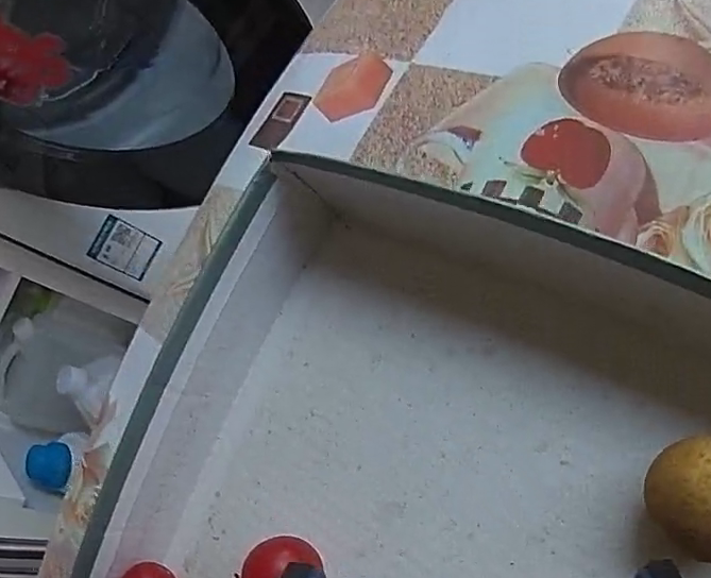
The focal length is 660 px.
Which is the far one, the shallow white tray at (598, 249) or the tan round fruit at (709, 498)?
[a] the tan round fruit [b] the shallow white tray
b
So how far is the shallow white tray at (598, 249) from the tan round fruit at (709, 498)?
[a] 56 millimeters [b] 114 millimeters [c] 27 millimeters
a
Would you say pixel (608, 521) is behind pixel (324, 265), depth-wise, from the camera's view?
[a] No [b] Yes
a
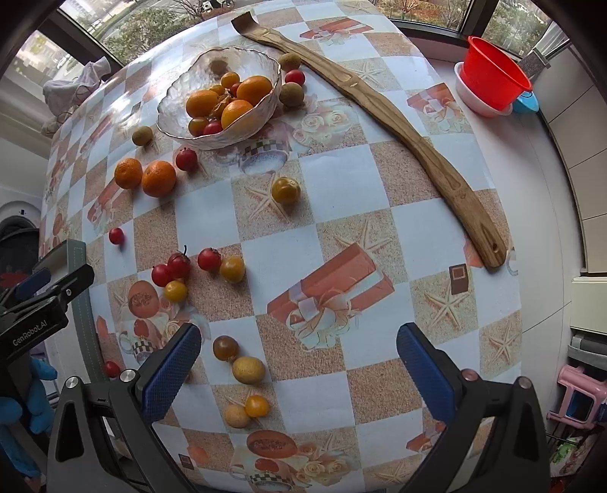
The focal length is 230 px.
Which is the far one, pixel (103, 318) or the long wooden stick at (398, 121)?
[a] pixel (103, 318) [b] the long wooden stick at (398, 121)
a
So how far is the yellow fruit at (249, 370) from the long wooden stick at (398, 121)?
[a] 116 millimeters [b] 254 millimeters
b
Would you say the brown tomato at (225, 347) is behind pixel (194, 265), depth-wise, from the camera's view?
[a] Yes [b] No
b
